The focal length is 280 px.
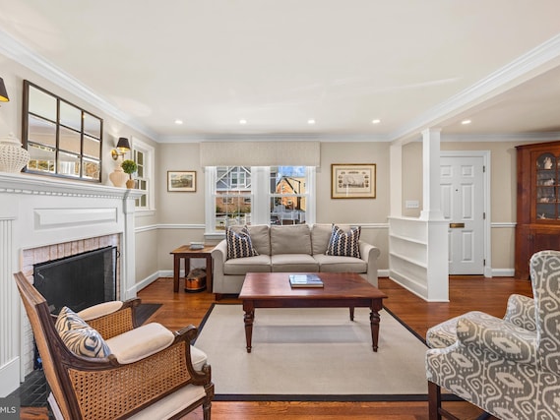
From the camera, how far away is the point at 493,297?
12.7ft

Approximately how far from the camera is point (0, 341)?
170 centimetres

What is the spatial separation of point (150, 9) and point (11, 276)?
1910 mm

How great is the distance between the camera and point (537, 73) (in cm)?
232

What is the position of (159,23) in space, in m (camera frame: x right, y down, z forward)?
(-0.78, -1.20, 1.80)

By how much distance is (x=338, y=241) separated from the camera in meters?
4.16

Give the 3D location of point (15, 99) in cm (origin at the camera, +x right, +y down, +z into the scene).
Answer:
(-198, -83, 204)

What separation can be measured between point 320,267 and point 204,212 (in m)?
2.19

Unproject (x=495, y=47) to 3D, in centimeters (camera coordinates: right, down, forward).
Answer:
(160, -121, 221)

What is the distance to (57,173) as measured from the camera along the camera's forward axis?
2441 mm

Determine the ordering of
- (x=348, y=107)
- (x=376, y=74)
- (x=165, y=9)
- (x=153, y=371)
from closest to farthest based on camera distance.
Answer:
(x=153, y=371) < (x=165, y=9) < (x=376, y=74) < (x=348, y=107)

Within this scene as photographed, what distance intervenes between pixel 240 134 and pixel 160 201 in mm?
1757

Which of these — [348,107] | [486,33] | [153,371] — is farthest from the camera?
[348,107]

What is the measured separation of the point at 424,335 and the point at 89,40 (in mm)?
3697

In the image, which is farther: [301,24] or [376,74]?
[376,74]

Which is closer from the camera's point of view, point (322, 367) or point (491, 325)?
point (491, 325)

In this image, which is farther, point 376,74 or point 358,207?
point 358,207

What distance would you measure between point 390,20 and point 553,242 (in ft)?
14.7

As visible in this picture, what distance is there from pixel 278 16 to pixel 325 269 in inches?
113

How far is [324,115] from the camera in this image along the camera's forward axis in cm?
372

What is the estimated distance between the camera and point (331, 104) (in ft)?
10.9

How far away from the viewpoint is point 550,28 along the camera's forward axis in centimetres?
198

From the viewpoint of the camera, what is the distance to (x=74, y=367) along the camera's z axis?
1.05m
